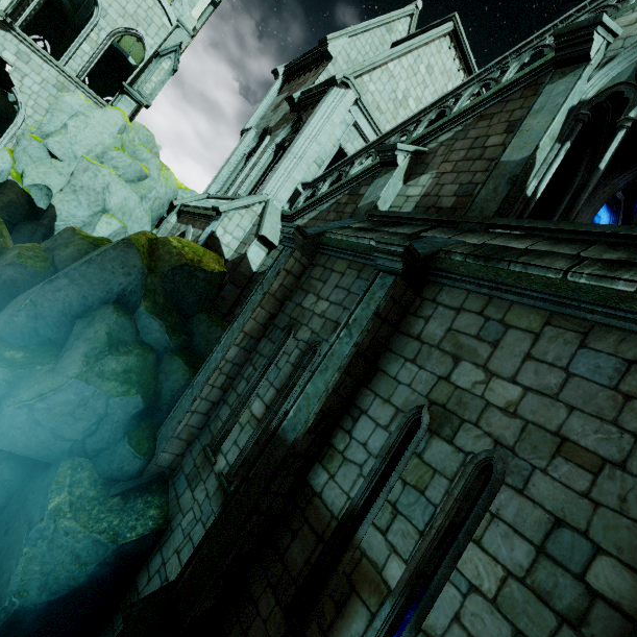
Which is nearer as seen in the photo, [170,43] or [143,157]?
[143,157]

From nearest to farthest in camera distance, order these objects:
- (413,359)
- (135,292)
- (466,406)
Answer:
(466,406)
(413,359)
(135,292)

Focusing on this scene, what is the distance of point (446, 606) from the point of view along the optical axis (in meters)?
3.34

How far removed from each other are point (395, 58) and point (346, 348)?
14.0m

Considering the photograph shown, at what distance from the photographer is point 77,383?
6.35m

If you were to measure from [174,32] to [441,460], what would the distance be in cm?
2489

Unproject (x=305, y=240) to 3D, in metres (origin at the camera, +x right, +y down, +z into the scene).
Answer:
(-0.28, -1.75, 7.43)

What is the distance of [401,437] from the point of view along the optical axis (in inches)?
176

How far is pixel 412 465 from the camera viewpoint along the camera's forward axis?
4173mm

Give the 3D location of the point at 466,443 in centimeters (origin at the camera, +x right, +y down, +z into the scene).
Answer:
(171, 144, 390)

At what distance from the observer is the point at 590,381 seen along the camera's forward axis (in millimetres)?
3451

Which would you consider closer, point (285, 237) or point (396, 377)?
point (396, 377)

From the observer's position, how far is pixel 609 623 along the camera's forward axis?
2.67m

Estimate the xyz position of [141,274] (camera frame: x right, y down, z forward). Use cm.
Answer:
(-432, -107, 806)

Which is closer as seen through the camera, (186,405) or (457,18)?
(186,405)

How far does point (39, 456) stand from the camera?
6461 millimetres

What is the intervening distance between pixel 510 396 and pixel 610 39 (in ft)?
23.8

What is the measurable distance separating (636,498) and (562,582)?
951 mm

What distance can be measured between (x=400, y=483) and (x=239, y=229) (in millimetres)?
9896

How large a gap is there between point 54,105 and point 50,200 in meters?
4.34

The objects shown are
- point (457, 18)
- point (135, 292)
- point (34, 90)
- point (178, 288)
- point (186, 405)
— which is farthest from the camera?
point (34, 90)

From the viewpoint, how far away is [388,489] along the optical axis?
166 inches

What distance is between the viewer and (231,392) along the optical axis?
24.1 ft
